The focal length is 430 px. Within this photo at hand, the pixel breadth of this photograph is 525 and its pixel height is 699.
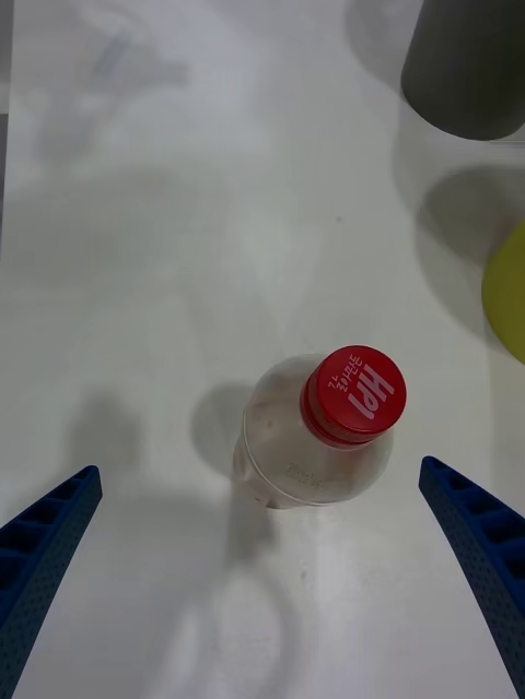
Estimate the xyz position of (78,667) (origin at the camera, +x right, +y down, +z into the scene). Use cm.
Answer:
(-11.3, 19.9, 26.8)

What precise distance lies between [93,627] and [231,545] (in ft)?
0.33

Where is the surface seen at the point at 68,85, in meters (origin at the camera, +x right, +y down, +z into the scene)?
(-0.196, -0.277, 0.440)

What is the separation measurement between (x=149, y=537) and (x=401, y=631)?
18.6 centimetres

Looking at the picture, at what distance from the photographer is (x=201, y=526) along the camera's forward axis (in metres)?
0.30

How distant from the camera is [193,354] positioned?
34.9 cm

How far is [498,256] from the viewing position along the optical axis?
39.0 centimetres

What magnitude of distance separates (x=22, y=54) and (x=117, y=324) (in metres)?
0.34

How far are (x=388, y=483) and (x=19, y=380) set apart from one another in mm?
294

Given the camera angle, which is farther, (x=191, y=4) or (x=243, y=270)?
(x=191, y=4)

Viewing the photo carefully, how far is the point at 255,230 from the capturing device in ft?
1.31

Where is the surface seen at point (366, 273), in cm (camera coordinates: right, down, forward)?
(10.0, -7.3, 39.4)

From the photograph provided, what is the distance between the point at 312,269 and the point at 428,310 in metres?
0.11

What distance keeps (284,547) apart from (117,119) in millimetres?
427

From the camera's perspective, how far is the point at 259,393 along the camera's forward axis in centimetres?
19.2

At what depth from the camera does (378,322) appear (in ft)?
1.24

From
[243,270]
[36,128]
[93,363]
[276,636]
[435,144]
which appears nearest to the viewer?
[276,636]

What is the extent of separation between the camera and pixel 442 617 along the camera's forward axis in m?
0.30

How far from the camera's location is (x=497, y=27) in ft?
1.21

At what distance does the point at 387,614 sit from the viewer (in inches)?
11.64

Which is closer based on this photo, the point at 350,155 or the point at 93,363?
the point at 93,363

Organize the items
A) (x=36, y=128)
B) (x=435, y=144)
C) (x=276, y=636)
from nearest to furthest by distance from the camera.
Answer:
(x=276, y=636) < (x=36, y=128) < (x=435, y=144)

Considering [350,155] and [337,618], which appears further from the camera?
[350,155]
